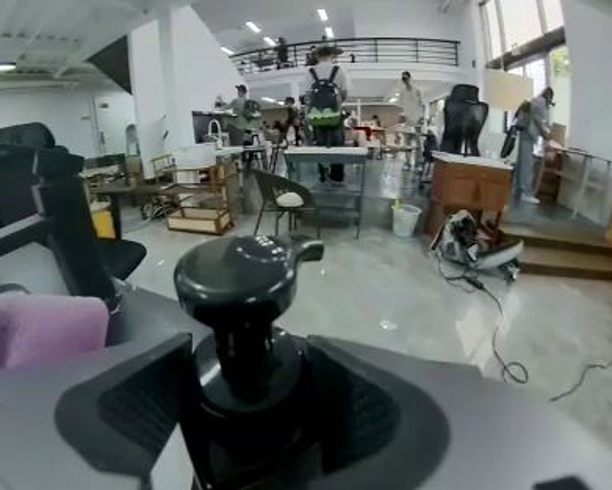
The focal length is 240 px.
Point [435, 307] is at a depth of 1.4 m.
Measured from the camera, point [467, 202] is 1.9 m away.
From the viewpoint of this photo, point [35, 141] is 0.6 m away.
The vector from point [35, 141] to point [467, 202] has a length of 3.0 m.
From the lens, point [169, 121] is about 2.3 m away.
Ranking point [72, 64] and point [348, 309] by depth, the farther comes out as point [72, 64].
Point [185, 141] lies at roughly 2.5 m from the camera.
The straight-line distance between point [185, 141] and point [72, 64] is 3.2 m.
